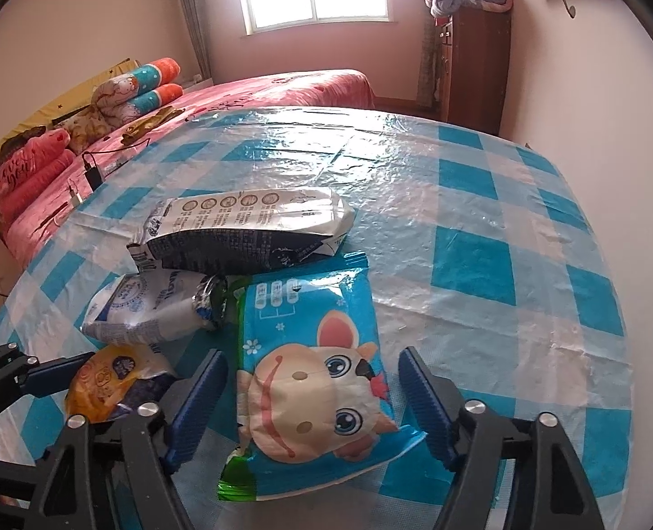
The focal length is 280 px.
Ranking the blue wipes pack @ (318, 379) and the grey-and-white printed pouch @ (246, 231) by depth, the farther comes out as the grey-and-white printed pouch.
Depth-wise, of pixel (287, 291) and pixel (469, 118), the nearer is pixel (287, 291).
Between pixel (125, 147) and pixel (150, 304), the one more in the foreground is pixel (150, 304).
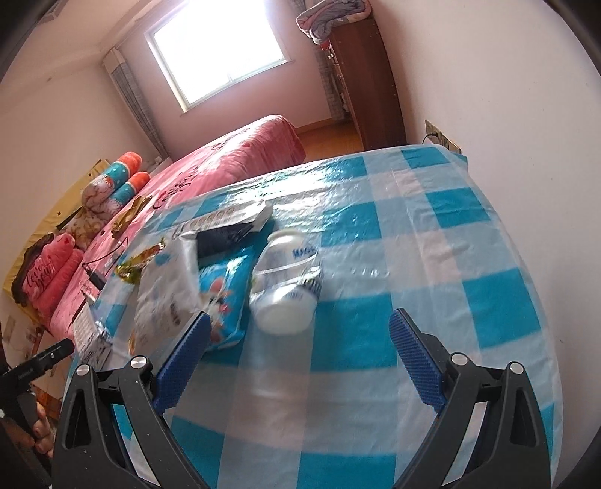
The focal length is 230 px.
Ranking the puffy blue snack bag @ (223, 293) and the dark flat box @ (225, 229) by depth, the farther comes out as the dark flat box.
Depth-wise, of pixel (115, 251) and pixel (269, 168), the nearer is pixel (115, 251).
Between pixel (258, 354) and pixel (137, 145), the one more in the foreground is pixel (258, 354).
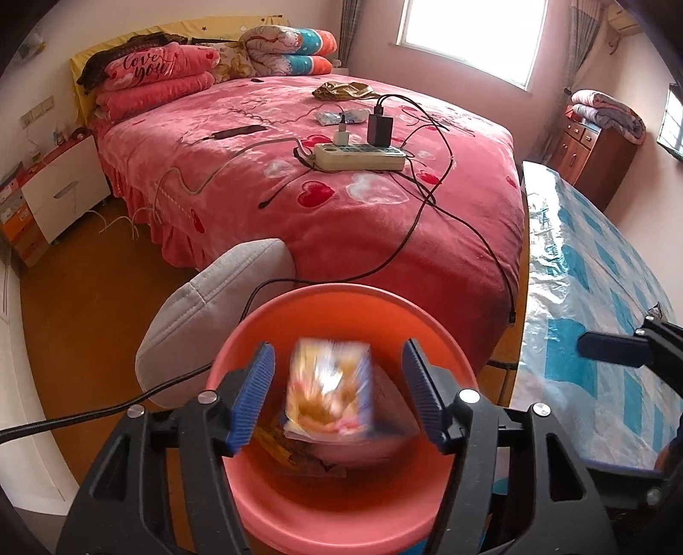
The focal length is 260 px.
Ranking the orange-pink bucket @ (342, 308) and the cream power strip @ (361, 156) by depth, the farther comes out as the cream power strip.
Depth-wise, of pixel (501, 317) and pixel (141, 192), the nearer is pixel (501, 317).
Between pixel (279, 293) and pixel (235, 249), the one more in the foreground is pixel (235, 249).
